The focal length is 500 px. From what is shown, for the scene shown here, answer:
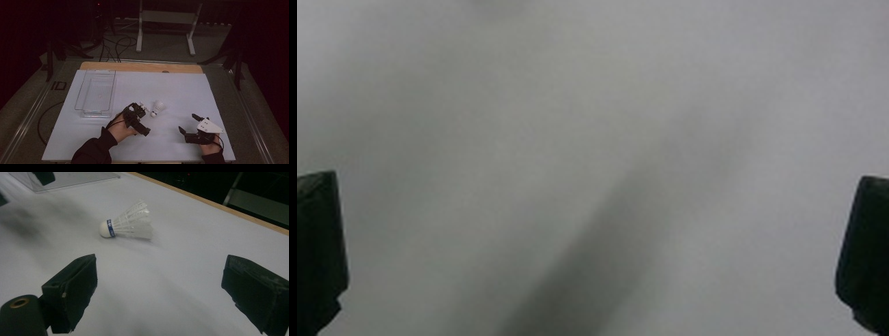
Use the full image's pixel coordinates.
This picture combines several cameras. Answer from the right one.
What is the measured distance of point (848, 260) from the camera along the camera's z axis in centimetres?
8.9

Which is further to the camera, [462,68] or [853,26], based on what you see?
[853,26]

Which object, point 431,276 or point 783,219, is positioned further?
point 783,219

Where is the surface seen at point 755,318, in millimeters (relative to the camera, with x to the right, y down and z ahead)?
(51, 48, 163)

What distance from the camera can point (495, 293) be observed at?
14.9 cm

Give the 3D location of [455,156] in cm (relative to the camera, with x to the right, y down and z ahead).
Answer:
(-4.3, -0.4, 15.2)

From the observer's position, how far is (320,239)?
0.249 ft

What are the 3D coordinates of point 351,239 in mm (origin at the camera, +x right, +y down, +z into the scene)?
(-72, 21, 143)

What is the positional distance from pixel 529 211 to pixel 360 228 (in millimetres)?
51

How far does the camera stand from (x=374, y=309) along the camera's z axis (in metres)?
0.142

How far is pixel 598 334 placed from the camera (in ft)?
0.504

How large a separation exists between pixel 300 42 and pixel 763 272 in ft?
0.533

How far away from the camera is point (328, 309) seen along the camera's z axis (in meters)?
0.078

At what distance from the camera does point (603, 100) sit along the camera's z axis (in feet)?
0.536

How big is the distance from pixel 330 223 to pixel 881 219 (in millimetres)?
88

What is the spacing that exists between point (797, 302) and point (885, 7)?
108 millimetres

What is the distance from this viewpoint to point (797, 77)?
0.177 m

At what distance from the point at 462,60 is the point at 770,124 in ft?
0.337

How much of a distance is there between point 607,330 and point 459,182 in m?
0.064

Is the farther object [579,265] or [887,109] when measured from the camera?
[887,109]

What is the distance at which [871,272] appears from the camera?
0.085 m
